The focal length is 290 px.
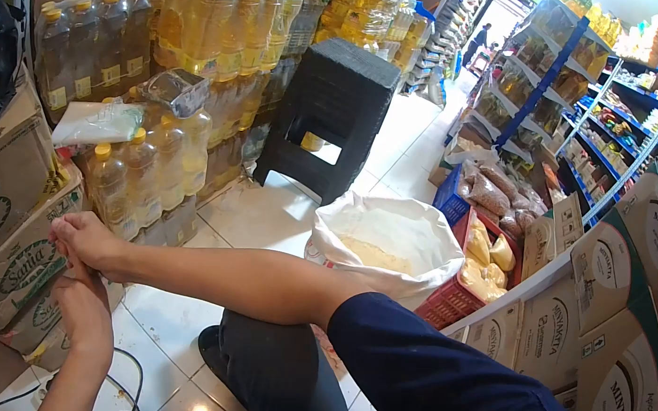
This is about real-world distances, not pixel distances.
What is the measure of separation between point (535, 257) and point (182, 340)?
120.8cm

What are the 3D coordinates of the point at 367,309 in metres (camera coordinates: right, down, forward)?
(0.037, 0.099, 0.263)

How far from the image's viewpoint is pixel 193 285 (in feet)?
0.93

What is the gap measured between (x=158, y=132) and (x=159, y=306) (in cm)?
50.7

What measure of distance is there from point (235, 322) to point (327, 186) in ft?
2.41

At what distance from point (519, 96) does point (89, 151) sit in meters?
2.19

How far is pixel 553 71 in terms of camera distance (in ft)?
4.39

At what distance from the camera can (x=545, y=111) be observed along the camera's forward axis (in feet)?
4.96

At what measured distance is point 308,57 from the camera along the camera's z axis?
2.493ft

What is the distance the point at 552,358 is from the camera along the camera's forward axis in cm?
38.9

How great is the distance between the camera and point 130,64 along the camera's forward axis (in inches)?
17.97

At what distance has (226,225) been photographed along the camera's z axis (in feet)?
3.07

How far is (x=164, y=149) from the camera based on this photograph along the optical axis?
48.5cm

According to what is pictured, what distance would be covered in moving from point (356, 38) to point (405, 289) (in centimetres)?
98.5

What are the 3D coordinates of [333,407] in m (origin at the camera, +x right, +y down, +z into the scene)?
(0.008, 0.283, 0.333)

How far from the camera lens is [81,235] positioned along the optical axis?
239 mm

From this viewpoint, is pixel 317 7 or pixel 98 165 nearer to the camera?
pixel 98 165

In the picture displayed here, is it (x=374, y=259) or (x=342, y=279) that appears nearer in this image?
(x=342, y=279)

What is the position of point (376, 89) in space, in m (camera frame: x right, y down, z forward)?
(0.137, -0.328, 0.765)

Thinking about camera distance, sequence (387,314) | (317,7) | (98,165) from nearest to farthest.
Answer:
(387,314), (98,165), (317,7)

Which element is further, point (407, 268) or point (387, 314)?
point (407, 268)

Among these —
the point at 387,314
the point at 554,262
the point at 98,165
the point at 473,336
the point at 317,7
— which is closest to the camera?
the point at 387,314

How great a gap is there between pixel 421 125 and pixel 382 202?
1.59 m
